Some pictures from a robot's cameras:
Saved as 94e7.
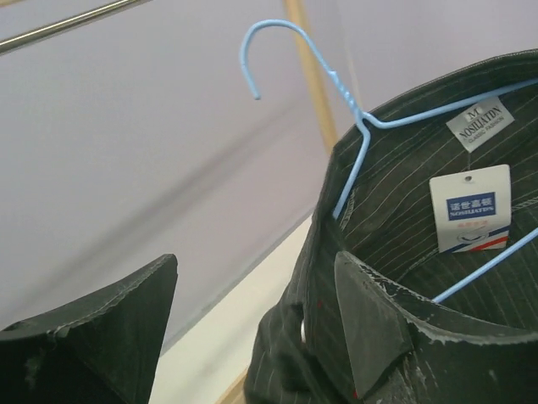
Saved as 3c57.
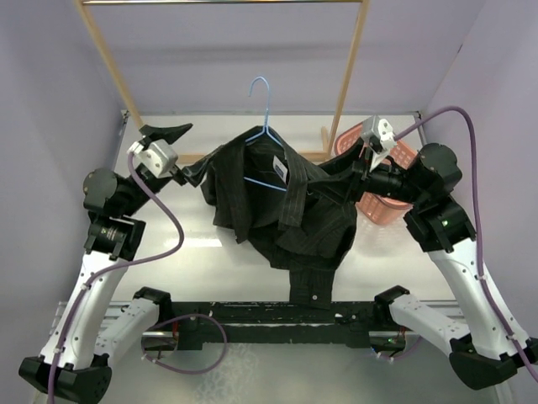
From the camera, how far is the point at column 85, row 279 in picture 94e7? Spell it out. sixty centimetres
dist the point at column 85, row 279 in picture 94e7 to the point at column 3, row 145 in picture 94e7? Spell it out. twenty-six centimetres
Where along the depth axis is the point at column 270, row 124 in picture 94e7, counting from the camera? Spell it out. seventy-nine centimetres
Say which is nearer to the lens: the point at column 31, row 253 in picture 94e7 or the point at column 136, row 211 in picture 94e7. the point at column 31, row 253 in picture 94e7
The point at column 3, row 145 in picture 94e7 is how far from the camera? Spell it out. forty-nine centimetres
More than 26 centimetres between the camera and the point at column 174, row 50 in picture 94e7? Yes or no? yes
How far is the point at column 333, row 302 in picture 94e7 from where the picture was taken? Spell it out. nineteen centimetres
